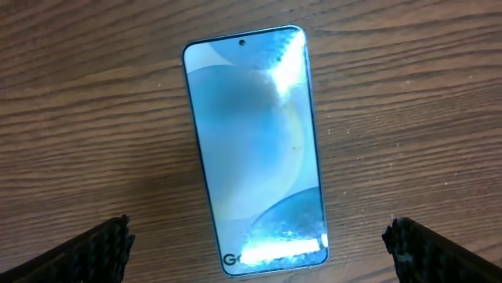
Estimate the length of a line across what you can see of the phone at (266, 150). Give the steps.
True size ≈ 7.5 cm
Edge pixels: (200, 161), (316, 143)
Size in the image = sqrt((316 - 200)^2 + (161 - 143)^2) = 117 px
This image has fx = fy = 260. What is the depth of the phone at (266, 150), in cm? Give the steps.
Depth = focal length * true size / size in the image = 260 * 7.5 / 117 = 16.7 cm
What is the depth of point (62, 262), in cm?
6.4
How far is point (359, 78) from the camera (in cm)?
16.2
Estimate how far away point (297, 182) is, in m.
0.166
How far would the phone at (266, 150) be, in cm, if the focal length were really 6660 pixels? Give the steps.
Depth = focal length * true size / size in the image = 6660 * 7.5 / 117 = 426.9 cm
